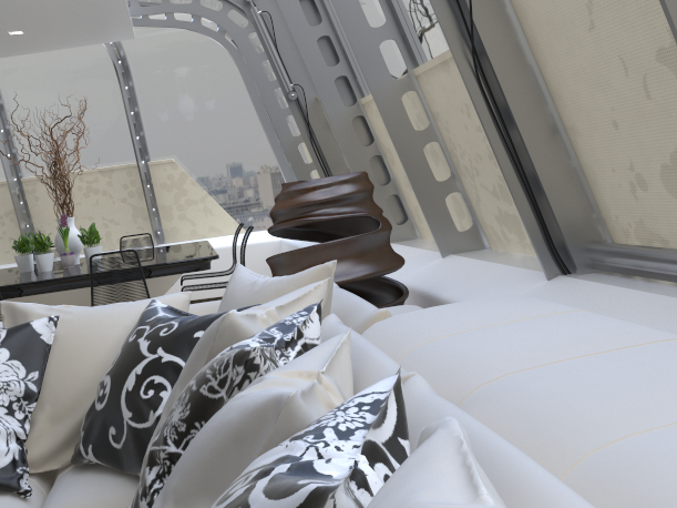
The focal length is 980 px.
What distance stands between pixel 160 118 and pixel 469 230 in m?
6.94

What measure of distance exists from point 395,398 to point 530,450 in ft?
0.65

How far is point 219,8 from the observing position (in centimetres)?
1017

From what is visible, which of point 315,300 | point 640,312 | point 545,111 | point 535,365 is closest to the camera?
point 535,365

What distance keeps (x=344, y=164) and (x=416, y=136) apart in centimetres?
299

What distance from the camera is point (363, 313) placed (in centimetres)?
271

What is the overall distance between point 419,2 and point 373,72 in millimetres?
521

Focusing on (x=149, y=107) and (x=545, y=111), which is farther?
(x=149, y=107)

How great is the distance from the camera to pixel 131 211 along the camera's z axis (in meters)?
11.8

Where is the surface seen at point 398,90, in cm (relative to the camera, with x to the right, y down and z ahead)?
(32, -87, 519)

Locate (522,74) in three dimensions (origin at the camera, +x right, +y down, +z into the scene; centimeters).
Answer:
(68, -67, 362)

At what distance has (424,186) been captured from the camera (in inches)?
206

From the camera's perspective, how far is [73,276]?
743 cm

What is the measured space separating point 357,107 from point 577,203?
3239 mm

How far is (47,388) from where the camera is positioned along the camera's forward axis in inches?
117

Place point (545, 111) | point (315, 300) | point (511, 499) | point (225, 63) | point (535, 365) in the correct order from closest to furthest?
point (511, 499), point (535, 365), point (315, 300), point (545, 111), point (225, 63)

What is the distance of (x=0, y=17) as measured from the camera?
26.6ft

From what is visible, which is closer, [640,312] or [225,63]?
[640,312]

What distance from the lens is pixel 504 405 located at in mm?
1517

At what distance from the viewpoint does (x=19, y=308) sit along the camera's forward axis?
3.14m

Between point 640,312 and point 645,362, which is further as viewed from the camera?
point 640,312

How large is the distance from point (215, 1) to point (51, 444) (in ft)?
25.1

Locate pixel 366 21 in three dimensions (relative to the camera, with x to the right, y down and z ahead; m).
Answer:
(0.15, -1.23, 5.15)
